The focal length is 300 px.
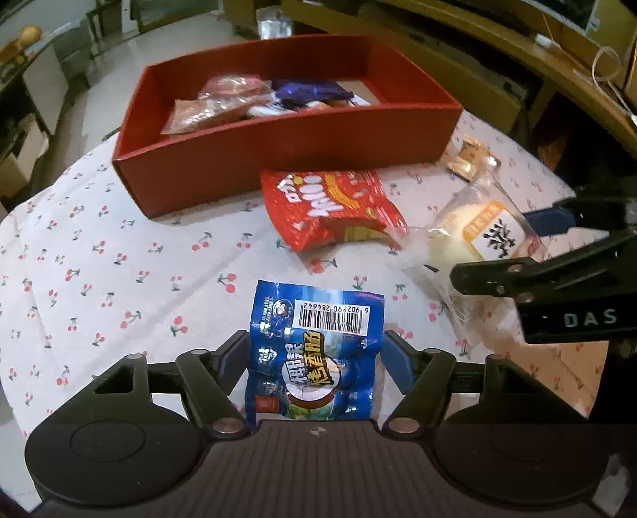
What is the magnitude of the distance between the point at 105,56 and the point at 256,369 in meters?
2.448

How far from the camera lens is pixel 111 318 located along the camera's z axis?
18.1cm

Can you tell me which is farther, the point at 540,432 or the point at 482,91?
the point at 482,91

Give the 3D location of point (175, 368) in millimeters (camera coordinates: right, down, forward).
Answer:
(-49, 34, 91)

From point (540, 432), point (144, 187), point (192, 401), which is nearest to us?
point (540, 432)

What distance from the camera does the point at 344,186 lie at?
0.229 m

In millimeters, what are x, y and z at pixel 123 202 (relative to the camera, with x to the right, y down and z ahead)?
(-184, -64, 232)

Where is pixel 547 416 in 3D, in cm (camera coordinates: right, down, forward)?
(5.8, 3.7, 5.1)

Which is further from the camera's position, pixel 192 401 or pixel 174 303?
pixel 174 303

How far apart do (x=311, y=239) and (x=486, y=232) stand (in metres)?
0.110

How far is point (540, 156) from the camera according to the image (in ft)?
1.124

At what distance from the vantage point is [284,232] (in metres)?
0.194

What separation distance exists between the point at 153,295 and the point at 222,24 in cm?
203.7

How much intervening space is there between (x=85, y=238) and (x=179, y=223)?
0.336 feet

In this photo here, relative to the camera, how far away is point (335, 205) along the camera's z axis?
211mm

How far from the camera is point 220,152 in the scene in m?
0.192

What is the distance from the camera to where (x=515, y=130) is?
32.1 cm

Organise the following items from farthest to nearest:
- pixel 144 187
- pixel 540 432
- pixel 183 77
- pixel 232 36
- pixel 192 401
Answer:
1. pixel 232 36
2. pixel 183 77
3. pixel 144 187
4. pixel 192 401
5. pixel 540 432

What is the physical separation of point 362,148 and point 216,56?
0.703 feet

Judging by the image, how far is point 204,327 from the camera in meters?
0.184

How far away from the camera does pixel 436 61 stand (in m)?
0.356

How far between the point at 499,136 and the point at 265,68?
31.5 centimetres

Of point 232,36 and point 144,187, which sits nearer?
point 144,187
